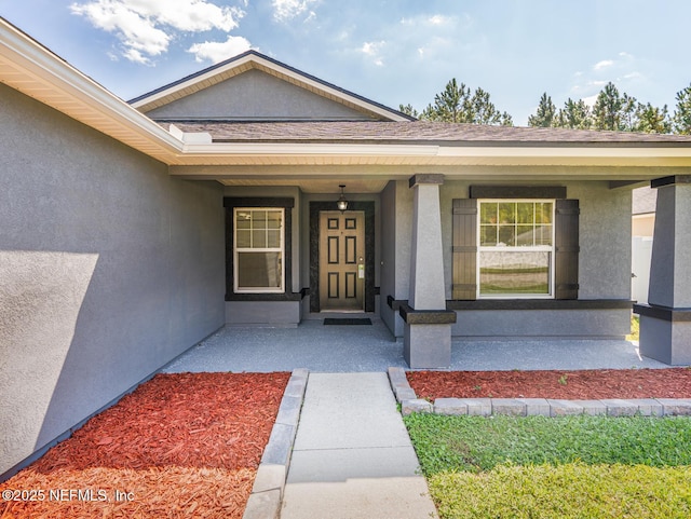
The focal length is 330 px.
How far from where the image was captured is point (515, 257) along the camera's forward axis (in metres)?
5.69

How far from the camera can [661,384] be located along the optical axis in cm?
378

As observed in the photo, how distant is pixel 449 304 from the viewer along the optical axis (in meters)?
5.60

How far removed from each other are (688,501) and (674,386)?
231 cm

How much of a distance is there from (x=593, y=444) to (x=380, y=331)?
12.4ft

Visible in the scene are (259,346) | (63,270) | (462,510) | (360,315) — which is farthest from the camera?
(360,315)

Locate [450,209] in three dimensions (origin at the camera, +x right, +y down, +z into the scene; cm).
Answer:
(181, -85, 559)

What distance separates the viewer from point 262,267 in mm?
6746

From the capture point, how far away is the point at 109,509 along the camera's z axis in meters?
2.02

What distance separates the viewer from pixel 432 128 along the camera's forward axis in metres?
5.70

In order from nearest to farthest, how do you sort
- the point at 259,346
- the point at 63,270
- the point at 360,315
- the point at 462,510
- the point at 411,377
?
1. the point at 462,510
2. the point at 63,270
3. the point at 411,377
4. the point at 259,346
5. the point at 360,315

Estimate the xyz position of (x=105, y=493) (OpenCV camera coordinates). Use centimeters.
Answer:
(-159, 155, 215)

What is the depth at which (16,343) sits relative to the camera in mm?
2346

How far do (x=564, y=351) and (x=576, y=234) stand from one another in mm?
2013

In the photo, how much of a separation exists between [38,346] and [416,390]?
3461mm

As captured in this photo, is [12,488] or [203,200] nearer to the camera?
[12,488]

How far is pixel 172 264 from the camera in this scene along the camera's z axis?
460 cm

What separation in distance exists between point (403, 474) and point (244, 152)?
3.64 metres

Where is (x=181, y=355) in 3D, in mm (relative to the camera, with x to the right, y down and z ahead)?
(-2466, 1449, 4906)

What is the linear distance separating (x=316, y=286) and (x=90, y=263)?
4.76 meters

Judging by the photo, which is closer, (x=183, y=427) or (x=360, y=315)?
(x=183, y=427)

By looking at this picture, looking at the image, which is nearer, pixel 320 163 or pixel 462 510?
pixel 462 510

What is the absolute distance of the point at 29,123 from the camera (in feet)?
8.02
